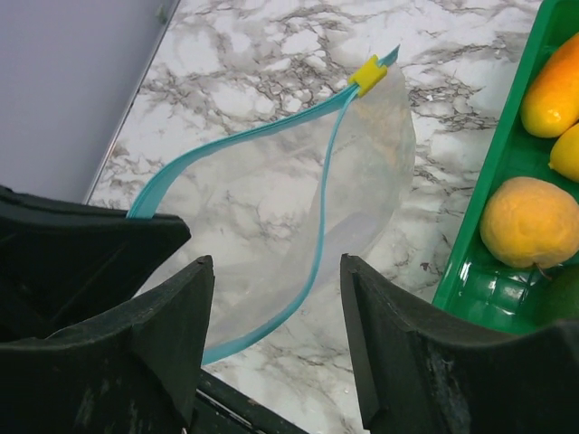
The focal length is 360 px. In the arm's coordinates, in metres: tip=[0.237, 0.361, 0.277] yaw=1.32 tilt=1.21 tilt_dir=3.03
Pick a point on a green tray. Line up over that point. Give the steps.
Green tray: at (491, 294)
Spot straight below the gripper: (378, 306)
Error right in the image ≈ 0.110 m
Error up in the image ≈ 0.005 m
Image right, in the arm's axes = (cos(yaw), sin(yaw)) = (cos(1.32), sin(1.32)) = (0.248, 0.969)
Image up, in the arm's axes = (-sin(yaw), cos(yaw)) = (-0.969, 0.248)
Move = error right × image right + error up × image up = 0.110 × (0.248, 0.969) + 0.005 × (-0.969, 0.248) = (0.022, 0.108) m
New position = tip + move = (0.237, 0.361) + (0.022, 0.108) = (0.259, 0.469) m
Length of the move = √(0.022² + 0.108²) = 0.110 m
Already lined up (within 0.02 m)? 0.110 ≥ 0.02, so no
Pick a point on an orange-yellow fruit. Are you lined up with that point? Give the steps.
Orange-yellow fruit: at (529, 221)
Spot straight below the gripper: (378, 306)
Error right in the image ≈ 0.137 m
Error up in the image ≈ 0.055 m
Image right, in the arm's axes = (cos(yaw), sin(yaw)) = (cos(1.32), sin(1.32)) = (0.248, 0.969)
Image up, in the arm's axes = (-sin(yaw), cos(yaw)) = (-0.969, 0.248)
Move = error right × image right + error up × image up = 0.137 × (0.248, 0.969) + 0.055 × (-0.969, 0.248) = (-0.019, 0.146) m
New position = tip + move = (0.237, 0.361) + (-0.019, 0.146) = (0.218, 0.507) m
Length of the move = √((-0.019)² + 0.146²) = 0.147 m
Lined up (within 0.02 m)? 0.147 ≥ 0.02, so no
